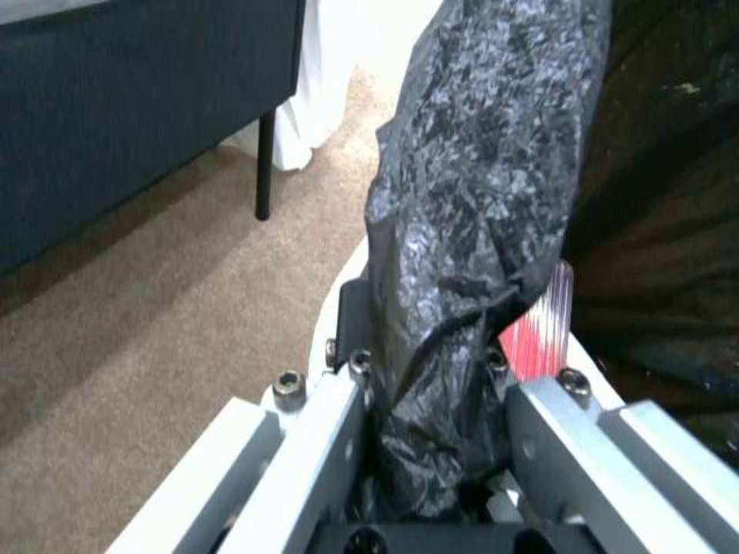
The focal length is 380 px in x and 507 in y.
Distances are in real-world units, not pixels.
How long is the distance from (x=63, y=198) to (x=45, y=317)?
23.4 centimetres

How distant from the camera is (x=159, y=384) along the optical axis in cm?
48.2

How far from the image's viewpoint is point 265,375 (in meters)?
0.53

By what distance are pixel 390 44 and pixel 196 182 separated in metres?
0.74

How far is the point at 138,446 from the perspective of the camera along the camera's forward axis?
44.1 centimetres

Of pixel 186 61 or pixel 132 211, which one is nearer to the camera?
pixel 186 61

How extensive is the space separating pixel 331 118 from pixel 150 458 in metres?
0.48

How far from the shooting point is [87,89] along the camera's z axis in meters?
0.31

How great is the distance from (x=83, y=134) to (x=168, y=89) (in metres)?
0.08

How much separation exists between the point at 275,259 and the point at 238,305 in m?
0.09

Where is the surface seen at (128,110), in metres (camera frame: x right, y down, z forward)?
(-0.219, -0.113, 0.342)

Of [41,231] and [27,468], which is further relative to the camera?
[27,468]

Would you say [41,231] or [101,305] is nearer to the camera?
[41,231]

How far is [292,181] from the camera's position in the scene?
0.74 m

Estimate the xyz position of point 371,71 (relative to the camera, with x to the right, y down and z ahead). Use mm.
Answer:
(5, -427, 1050)

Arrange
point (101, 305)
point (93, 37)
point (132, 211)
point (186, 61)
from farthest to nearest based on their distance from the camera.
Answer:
point (132, 211), point (101, 305), point (186, 61), point (93, 37)

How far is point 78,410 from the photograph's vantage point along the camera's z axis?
44.0 centimetres

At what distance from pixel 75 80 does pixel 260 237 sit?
1.188 feet

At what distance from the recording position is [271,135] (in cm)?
58.1

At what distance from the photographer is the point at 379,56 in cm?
110.7

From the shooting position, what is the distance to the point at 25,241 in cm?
31.2

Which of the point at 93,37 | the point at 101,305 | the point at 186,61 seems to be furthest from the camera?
the point at 101,305

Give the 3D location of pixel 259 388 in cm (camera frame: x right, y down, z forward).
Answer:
(-15.2, 11.5, 51.9)
